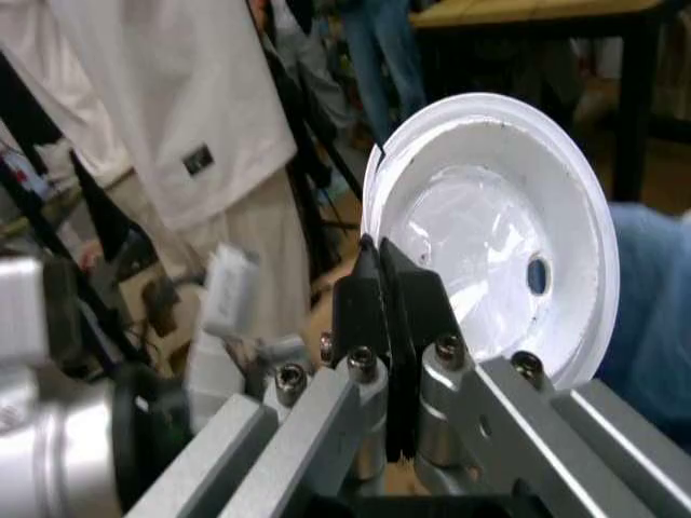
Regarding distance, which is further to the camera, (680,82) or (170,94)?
(680,82)

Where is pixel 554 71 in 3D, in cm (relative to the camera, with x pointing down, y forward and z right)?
(-65.3, 158.7, 97.7)

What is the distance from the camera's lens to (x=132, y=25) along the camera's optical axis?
53.9 cm

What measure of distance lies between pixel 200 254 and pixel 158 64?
24.9 centimetres

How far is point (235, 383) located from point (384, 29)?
184.0 cm

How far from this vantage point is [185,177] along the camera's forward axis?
1.994ft

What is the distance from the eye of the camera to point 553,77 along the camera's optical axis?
159.8 cm

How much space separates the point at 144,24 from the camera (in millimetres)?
539

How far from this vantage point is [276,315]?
71.6cm

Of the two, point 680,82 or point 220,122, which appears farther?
point 680,82

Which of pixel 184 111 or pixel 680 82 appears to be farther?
pixel 680 82

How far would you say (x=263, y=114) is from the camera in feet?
1.96

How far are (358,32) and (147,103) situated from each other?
5.266 ft

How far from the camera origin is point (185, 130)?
0.59 metres

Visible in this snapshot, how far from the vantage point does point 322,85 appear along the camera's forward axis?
106.50 inches

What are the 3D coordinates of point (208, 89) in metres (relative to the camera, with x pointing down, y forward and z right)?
(-0.213, 0.572, -0.218)

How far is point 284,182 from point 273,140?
72mm

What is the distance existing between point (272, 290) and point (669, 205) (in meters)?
1.55

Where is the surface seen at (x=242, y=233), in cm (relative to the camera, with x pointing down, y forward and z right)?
(-3.9, 64.6, -18.3)

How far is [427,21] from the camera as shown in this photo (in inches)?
57.71

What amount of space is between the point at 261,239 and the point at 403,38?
4.896ft
